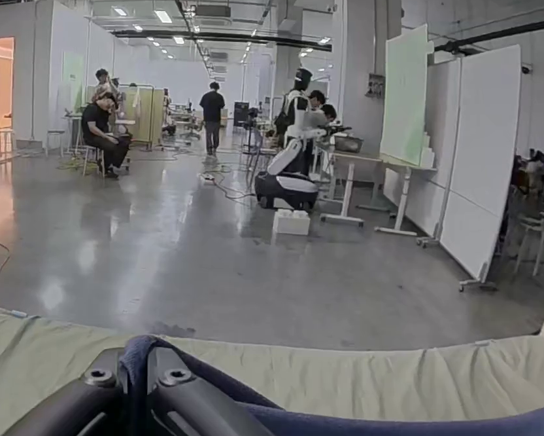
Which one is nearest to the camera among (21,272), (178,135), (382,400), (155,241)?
(382,400)

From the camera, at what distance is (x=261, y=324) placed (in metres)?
1.987

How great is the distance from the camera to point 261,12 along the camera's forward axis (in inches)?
276.44

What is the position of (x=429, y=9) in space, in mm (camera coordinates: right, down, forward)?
(3167, -3531, 5908)

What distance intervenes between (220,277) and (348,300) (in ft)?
2.785

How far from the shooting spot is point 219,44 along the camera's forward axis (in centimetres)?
678.2

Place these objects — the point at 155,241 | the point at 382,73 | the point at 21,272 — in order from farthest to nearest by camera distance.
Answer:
the point at 382,73 → the point at 155,241 → the point at 21,272

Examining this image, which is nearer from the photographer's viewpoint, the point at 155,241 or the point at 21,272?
the point at 21,272

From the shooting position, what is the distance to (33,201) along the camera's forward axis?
324.0cm

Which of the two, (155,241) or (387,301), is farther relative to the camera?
(155,241)

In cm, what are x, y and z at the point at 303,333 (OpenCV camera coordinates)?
(19.3, 60.5, 196.5)

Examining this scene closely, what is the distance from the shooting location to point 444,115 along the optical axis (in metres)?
3.538

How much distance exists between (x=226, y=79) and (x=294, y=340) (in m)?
6.102

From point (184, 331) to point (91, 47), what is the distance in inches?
266.94

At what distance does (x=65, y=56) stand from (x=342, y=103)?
5076 millimetres

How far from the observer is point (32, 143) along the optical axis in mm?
5699

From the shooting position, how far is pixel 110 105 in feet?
14.496

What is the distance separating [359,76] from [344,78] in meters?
0.258

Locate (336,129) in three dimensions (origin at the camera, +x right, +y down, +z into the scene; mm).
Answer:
(748, -945, 4119)

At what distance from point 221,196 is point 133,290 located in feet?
8.442

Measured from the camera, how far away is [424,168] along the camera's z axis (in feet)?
12.091

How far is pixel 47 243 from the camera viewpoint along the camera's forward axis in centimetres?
238.8

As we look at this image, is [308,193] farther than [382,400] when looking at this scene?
Yes
